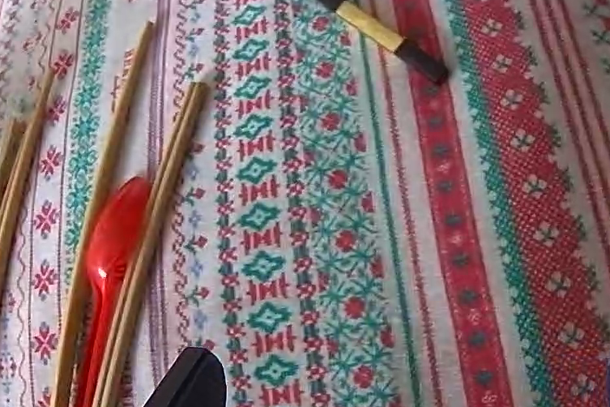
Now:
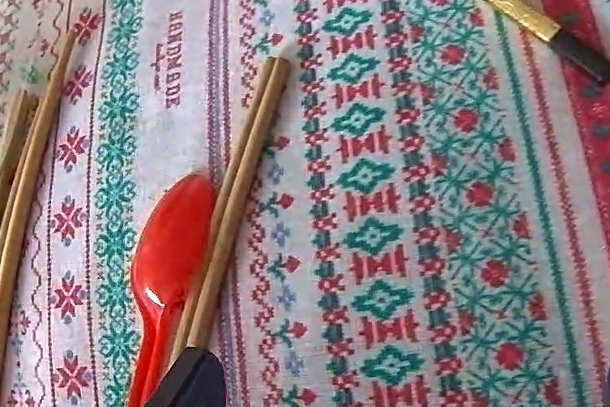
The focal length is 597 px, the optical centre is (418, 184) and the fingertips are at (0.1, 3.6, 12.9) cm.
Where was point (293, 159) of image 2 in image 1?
[206, 160]
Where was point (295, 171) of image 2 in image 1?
[207, 170]
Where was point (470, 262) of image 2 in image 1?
[328, 233]
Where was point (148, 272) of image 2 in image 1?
[100, 254]
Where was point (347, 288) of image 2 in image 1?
[239, 257]
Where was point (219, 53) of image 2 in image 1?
[158, 81]
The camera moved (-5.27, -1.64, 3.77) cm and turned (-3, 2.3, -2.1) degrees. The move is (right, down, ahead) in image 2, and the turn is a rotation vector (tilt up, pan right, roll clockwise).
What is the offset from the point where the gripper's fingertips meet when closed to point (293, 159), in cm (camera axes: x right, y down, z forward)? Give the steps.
In image 1: (206, 160)
Lens distortion: too large to triangulate
Depth by eye ≈ 18.1 cm
Right of the camera = (x - centre x) · depth / focal length = (293 - 418) · 18.1 / 597 = -3.8 cm
Down from the camera = (y - centre y) · depth / focal length = (159 - 184) · 18.1 / 597 = -0.8 cm
Offset = (right, down, depth) - fingertips = (-3.8, -0.8, 18.1) - (0.1, 3.6, 12.9) = (-3.9, -4.4, 5.2) cm
Between the fingers? no
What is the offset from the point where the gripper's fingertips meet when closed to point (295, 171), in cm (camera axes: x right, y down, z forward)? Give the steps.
In image 1: (207, 170)
Lens distortion: too large to triangulate
Depth by eye ≈ 17.9 cm
Right of the camera = (x - centre x) · depth / focal length = (295 - 418) · 17.9 / 597 = -3.7 cm
Down from the camera = (y - centre y) · depth / focal length = (171 - 184) · 17.9 / 597 = -0.4 cm
Offset = (right, down, depth) - fingertips = (-3.7, -0.4, 17.9) - (0.1, 3.6, 12.9) = (-3.8, -4.0, 5.0) cm
Between the fingers? no
